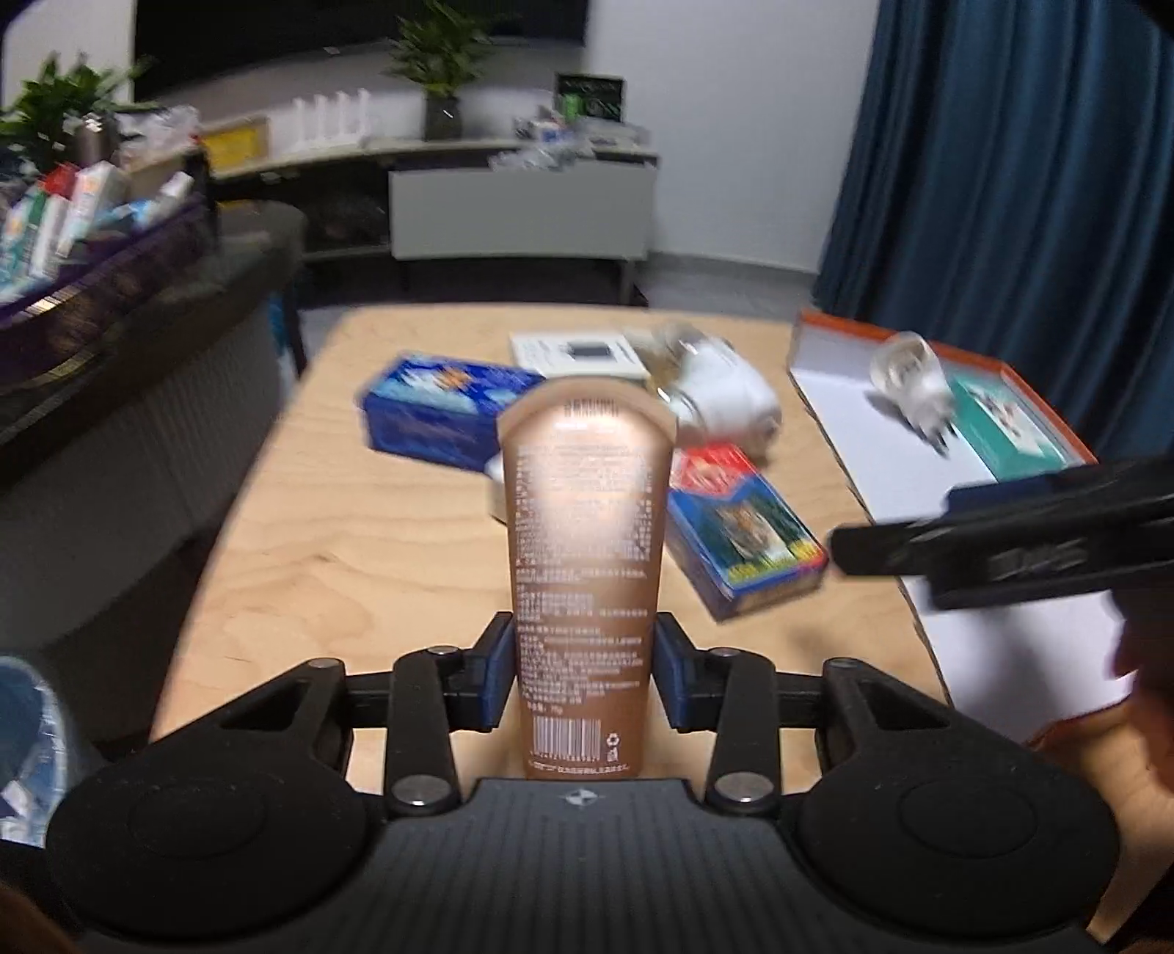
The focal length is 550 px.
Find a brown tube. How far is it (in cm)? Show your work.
Location: (585, 445)
Endpoints: (511, 578), (659, 578)
Size in the image = 659 − 511 = 148 px
True size ≈ 3.8 cm
Depth = focal length × true size / size in the image = 550 × 3.8 / 148 = 14.1 cm
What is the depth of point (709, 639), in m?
0.215
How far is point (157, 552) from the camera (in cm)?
36.7
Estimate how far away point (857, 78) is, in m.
1.242
